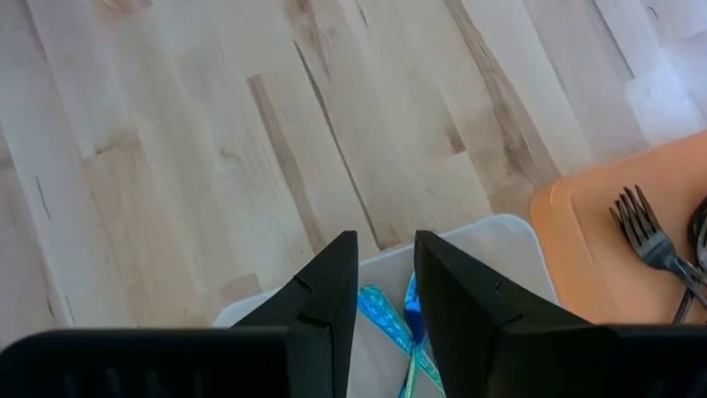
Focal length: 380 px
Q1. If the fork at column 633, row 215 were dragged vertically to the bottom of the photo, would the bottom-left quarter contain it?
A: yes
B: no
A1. B

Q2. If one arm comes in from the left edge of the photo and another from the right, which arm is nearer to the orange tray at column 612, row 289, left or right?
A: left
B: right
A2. B

